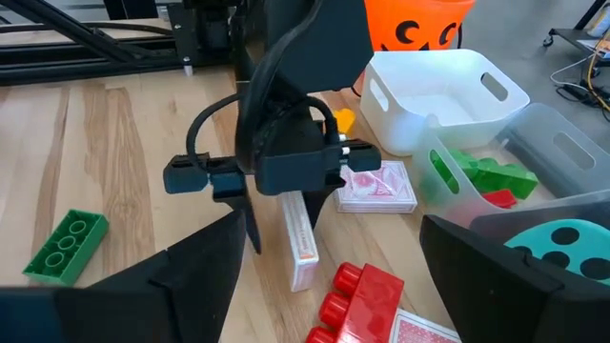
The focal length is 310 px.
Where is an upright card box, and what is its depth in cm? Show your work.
Pixel: (297, 241)
Edge pixels: (290, 242), (314, 239)
Span in the image = √((314 - 290)² + (242 - 239)²) = 24 px
True span ≈ 2.0 cm
Distance = focal length × true span / span in the image = 310 × 2.0 / 24 = 25.8 cm
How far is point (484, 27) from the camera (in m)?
2.867
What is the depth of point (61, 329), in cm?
3.7
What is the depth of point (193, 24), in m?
0.532
